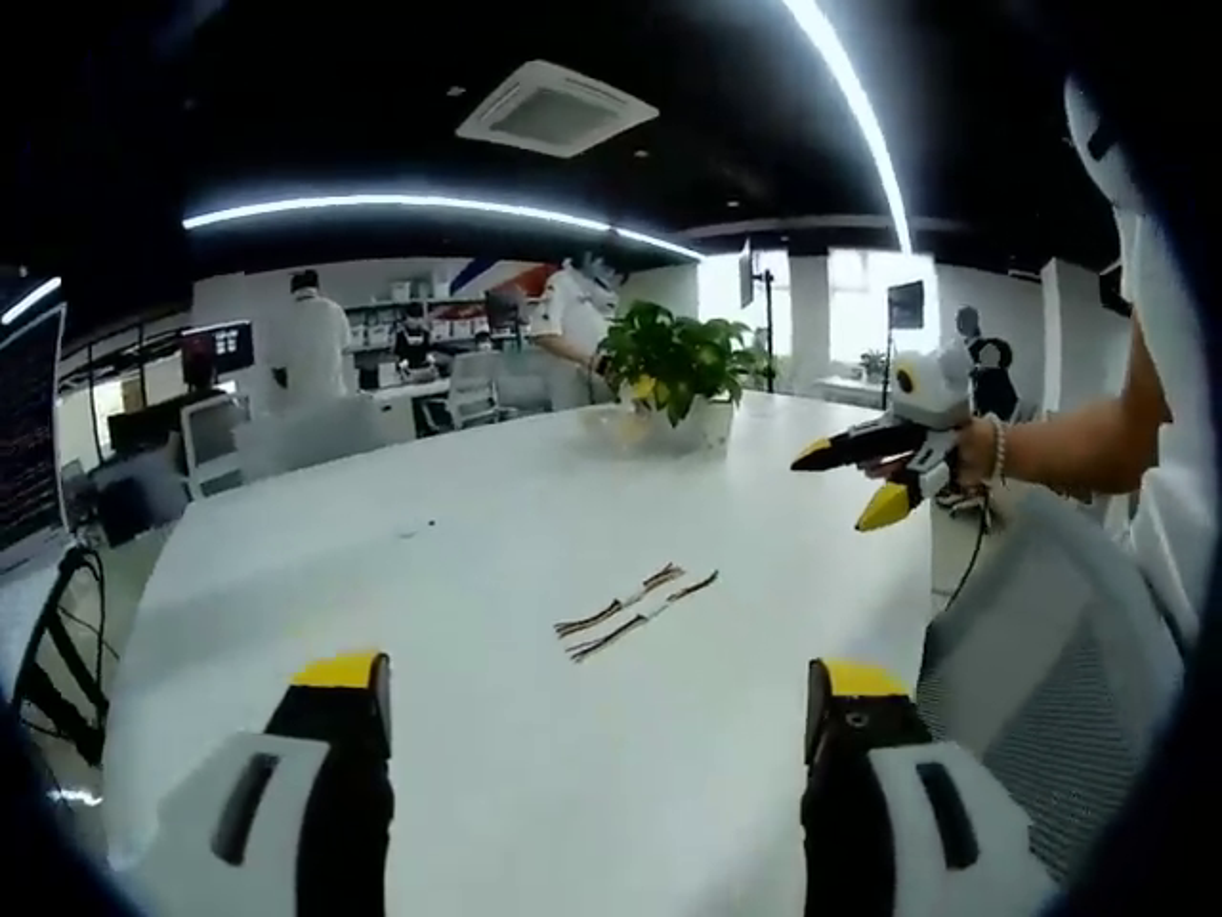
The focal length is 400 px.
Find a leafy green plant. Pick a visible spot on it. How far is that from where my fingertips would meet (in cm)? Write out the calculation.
Where the fingertips would meet: at (599, 629), depth ≈ 12.4 cm
Leafy green plant: at (676, 362), depth ≈ 79.5 cm
Forward = object depth - fingertip depth = 79.5 - 12.4 = 67.1 cm
Right of the fingertips ≈ 14.4 cm
Down from the fingertips ≈ -27.9 cm
Straight-line distance = √(forward² + right² + down²) = √(67.1² + 14.4² + (-27.9)²) = 74.1 cm
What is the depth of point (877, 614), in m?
0.310
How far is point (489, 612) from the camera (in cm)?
35.3
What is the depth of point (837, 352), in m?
4.654
